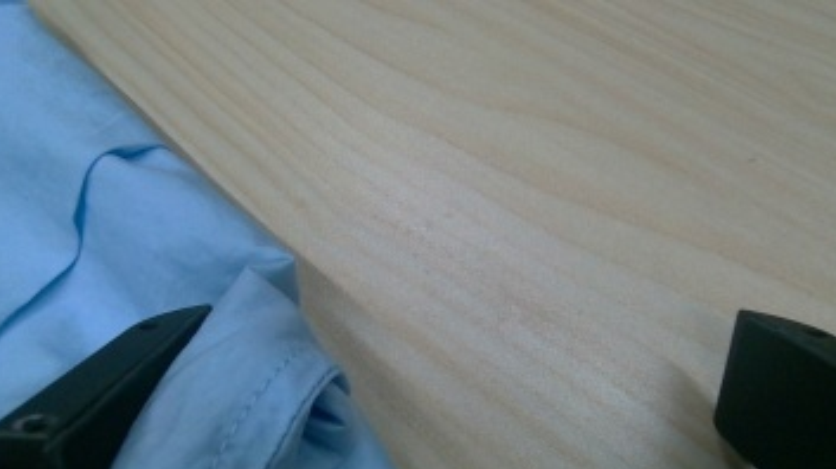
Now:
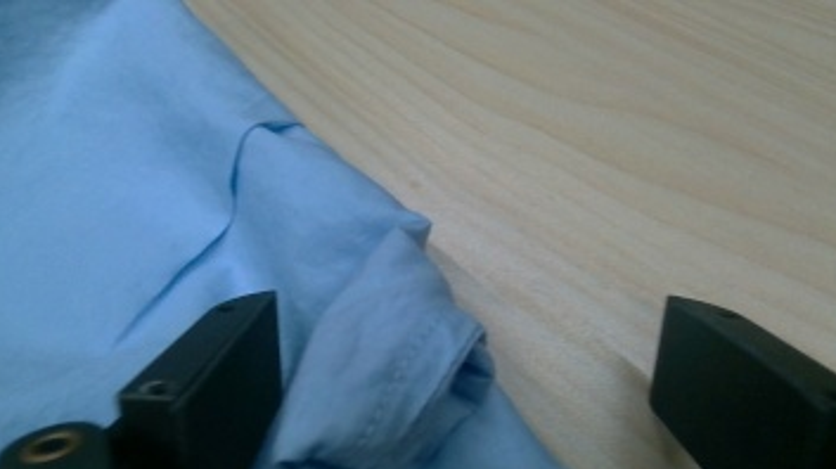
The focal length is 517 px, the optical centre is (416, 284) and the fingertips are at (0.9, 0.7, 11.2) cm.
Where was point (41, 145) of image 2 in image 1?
out of view
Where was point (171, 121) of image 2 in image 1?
[8, 153]
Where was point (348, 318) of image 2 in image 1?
[180, 382]
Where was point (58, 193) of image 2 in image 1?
out of view
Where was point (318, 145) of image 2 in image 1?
[178, 171]
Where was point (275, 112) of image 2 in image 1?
[134, 133]
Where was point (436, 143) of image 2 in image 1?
[327, 154]
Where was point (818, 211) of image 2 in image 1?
[727, 226]
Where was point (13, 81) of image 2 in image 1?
out of view
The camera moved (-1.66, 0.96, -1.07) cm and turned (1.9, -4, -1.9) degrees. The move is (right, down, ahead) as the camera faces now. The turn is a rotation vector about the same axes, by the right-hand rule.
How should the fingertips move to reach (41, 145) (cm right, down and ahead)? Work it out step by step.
Match in image 1: out of view, so can't triangulate
Depth ≈ 13.5 cm
Right of the camera = (x - centre x) * depth / focal length = (41 - 416) * 13.5 / 517 = -9.8 cm
Down from the camera = (y - centre y) * depth / focal length = (145 - 284) * 13.5 / 517 = -3.6 cm
From the fingertips = (right, down, depth) - fingertips = (-9.8, -3.6, 13.5) - (0.9, 0.7, 11.2) = (-10.7, -4.3, 2.3) cm
Between the fingers? no
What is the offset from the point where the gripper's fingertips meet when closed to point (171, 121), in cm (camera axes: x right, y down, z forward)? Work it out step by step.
Match in image 1: (8, 153)
Lens distortion: small
Without the rotation = (8, 153) rotated by (-1.9, 4, 1.9) degrees = (70, 165)
Disparity in x = 70 - 171 = -101 px
Pixels from centre = 70 - 416 = -346 px
Depth = (focal length * move right - pixels from centre * move ahead) / disparity = (517 * (-1.66) - (-346) * (-1.07)) / (-101) = (-858.22 - 370.22) / (-101) = -1228.44 / (-101) = 12.2 cm
Right of the camera = (x - centre x) * depth / focal length = (171 - 416) * 12.2 / 517 = -5.8 cm
Down from the camera = (y - centre y) * depth / focal length = (121 - 284) * 12.2 / 517 = -3.8 cm
From the fingertips = (right, down, depth) - fingertips = (-5.8, -3.8, 12.2) - (0.9, 0.7, 11.2) = (-6.7, -4.5, 1.0) cm
Between the fingers? no
